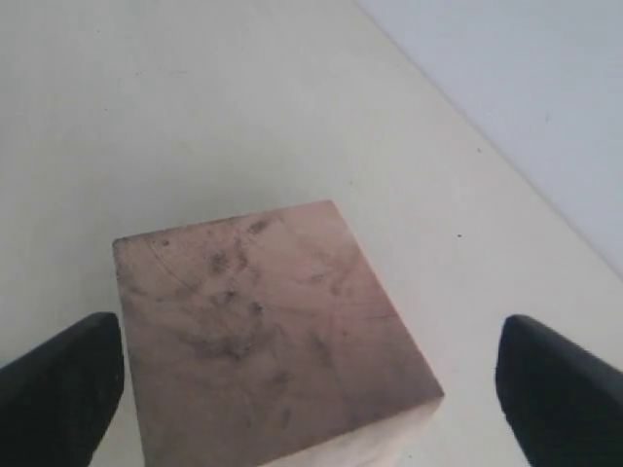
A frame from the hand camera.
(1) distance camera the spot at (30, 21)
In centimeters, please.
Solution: about 36.9 centimeters
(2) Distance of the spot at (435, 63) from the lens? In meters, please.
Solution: about 0.385 meters
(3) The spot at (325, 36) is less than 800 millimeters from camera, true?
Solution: yes
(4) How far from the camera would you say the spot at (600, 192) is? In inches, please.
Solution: about 10.8 inches
